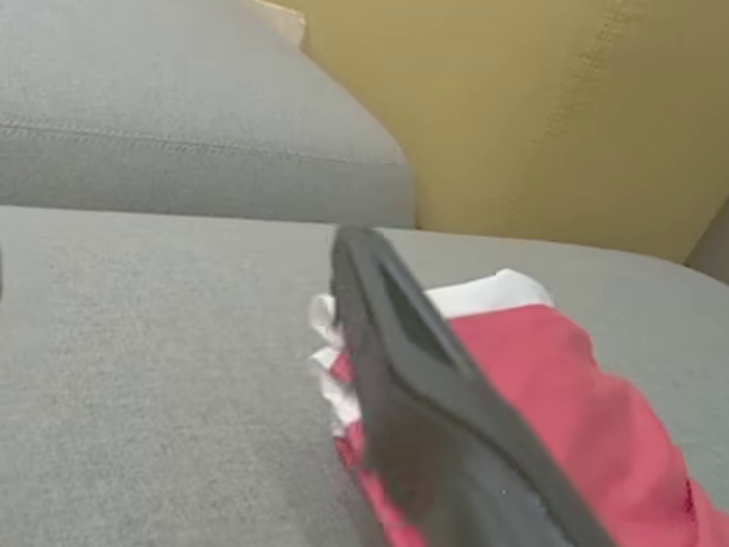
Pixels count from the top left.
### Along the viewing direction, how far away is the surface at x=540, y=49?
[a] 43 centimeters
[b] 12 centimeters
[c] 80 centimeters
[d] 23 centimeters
c

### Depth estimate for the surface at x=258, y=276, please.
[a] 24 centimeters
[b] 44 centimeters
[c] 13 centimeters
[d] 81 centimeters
b

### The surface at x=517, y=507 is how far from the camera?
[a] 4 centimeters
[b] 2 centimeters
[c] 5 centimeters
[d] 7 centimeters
d

